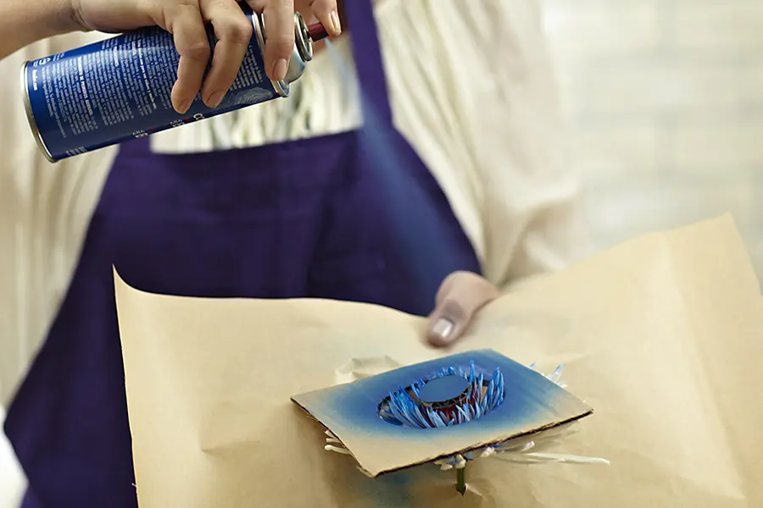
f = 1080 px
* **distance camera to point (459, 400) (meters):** 0.655
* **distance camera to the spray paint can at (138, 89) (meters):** 0.684
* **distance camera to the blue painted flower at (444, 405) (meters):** 0.652
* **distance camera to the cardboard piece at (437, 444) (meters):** 0.615
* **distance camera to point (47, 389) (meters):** 1.015
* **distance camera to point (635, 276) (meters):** 0.753
